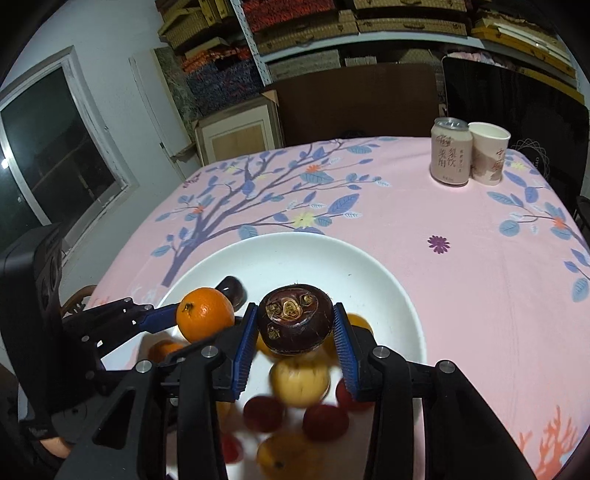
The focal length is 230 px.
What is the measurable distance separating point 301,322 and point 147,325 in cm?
12.5

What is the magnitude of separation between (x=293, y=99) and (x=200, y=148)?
2.389 feet

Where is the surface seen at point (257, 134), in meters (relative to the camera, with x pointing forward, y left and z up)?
(1.160, 0.221, 0.664)

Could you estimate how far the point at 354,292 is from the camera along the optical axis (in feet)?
0.633

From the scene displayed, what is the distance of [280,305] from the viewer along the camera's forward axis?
112mm

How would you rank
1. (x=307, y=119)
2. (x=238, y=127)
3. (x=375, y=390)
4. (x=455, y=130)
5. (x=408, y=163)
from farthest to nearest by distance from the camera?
1. (x=238, y=127)
2. (x=307, y=119)
3. (x=408, y=163)
4. (x=455, y=130)
5. (x=375, y=390)

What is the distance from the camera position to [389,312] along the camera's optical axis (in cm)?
16.0

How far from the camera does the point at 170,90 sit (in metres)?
1.068

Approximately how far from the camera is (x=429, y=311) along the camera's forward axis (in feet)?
0.559

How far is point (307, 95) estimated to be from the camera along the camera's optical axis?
3.191 feet

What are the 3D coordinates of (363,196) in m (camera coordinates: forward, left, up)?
(0.302, -0.094, 0.077)

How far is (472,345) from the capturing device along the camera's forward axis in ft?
0.438

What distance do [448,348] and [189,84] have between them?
1845mm

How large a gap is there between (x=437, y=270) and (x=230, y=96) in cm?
152.7

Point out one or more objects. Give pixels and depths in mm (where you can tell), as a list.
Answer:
- paper cup [489, 153]
- pink tablecloth [461, 229]: 215 mm
- plate [369, 266]: 185 mm
- drink can [450, 150]: 233 mm
- mandarin [205, 314]: 137 mm
- dark brown water chestnut [295, 318]

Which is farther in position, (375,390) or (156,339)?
(156,339)

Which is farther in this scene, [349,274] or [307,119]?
[307,119]

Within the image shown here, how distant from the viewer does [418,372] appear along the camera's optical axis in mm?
69
